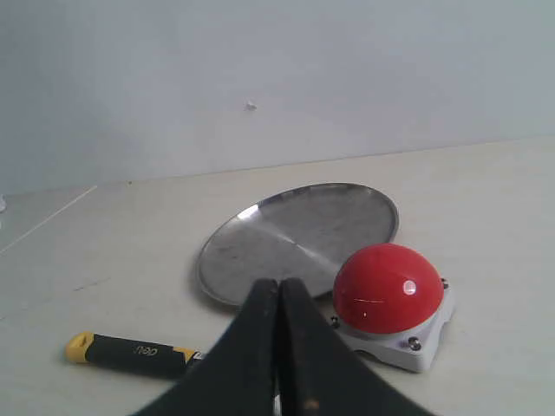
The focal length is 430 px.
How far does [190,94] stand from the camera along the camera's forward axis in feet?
2.610

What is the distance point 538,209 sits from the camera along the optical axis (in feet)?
1.486

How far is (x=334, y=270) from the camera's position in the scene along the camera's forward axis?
18.38 inches

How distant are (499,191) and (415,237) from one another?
0.120 m

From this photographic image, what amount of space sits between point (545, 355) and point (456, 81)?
395mm

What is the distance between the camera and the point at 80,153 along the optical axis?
1022 mm

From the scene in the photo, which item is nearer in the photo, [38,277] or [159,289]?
[159,289]

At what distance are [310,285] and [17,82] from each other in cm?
88.0

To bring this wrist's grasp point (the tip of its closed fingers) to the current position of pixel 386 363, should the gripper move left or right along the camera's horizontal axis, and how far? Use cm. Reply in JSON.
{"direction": "right", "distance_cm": 8.6}

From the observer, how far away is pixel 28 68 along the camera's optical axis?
36.89 inches

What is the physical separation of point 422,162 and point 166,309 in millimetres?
405

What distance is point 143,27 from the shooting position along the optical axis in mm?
759

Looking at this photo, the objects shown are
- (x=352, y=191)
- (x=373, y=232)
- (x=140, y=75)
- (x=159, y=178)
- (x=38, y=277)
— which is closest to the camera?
(x=373, y=232)

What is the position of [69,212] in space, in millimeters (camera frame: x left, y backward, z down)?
(445, -929, 45)

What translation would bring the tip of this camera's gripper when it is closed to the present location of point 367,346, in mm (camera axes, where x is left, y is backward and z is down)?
(-70, -217, 87)

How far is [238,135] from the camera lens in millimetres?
801

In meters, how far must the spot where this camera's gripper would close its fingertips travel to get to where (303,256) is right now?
0.394

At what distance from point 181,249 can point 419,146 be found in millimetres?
393

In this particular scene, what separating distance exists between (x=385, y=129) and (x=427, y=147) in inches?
2.70

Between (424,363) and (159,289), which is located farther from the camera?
(159,289)

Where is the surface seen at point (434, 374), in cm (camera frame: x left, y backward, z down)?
(-11.9, -32.3, 13.7)

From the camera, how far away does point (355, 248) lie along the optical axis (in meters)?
0.490

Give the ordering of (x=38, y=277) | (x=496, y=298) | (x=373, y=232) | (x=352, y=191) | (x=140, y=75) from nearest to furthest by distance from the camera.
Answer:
(x=496, y=298), (x=373, y=232), (x=352, y=191), (x=38, y=277), (x=140, y=75)

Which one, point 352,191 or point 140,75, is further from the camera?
point 140,75

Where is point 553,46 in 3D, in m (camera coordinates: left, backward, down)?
(-0.337, -0.524, -0.177)

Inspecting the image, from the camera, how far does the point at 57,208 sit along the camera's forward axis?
987 mm

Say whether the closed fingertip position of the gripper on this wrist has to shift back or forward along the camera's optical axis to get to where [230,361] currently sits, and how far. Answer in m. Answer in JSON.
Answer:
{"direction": "back", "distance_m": 0.044}
